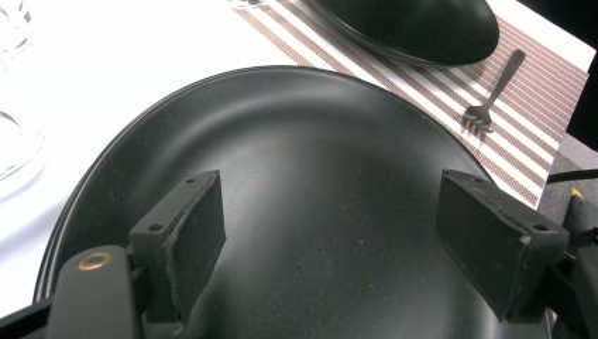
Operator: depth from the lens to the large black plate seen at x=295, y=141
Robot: 17.7 cm
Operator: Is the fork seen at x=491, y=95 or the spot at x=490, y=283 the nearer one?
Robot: The spot at x=490, y=283
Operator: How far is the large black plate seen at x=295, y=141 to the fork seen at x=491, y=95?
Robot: 21.7 cm
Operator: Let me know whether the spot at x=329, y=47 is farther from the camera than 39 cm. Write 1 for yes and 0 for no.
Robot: 0
